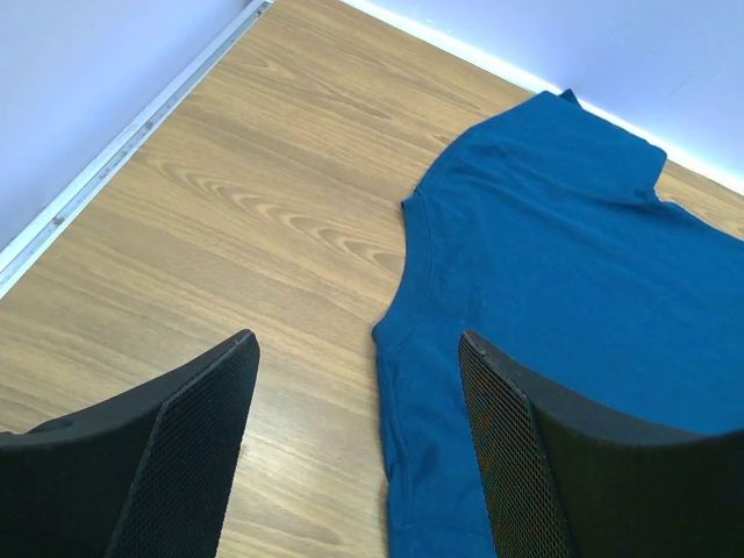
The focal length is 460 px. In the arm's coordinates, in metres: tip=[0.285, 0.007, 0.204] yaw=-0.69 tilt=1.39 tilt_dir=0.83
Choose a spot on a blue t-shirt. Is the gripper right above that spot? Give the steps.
Blue t-shirt: pixel (546, 247)
Spot straight below the gripper: (296, 443)
Error right in the image ≈ 0.225 m
Error up in the image ≈ 0.189 m
Image right, in the arm's axes = (cos(yaw), sin(yaw)) = (cos(-0.69), sin(-0.69)) = (0.771, -0.637)
Image up, in the arm's axes = (-sin(yaw), cos(yaw)) = (0.637, 0.771)
Move = error right × image right + error up × image up = 0.225 × (0.771, -0.637) + 0.189 × (0.637, 0.771) = (0.294, 0.002) m
New position = tip + move = (0.285, 0.007) + (0.294, 0.002) = (0.579, 0.009) m
Length of the move = √(0.294² + 0.002²) = 0.294 m
Lined up (within 0.02 m)? 0.294 ≥ 0.02, so no
